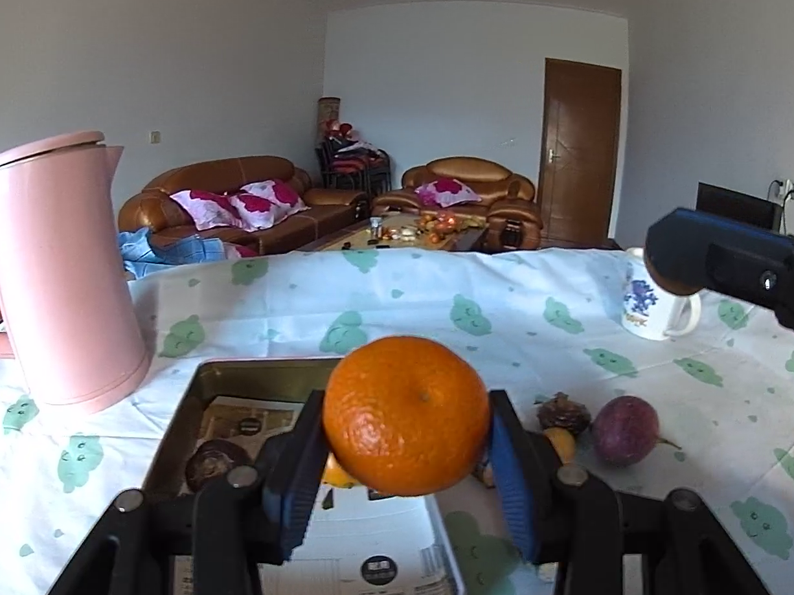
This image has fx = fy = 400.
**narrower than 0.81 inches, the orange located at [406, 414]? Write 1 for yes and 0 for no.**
0

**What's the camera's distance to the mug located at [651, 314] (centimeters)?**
approx. 41.6 centimeters

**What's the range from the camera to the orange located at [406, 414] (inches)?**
approx. 3.7 inches

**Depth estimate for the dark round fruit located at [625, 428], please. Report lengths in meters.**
approx. 0.224 meters

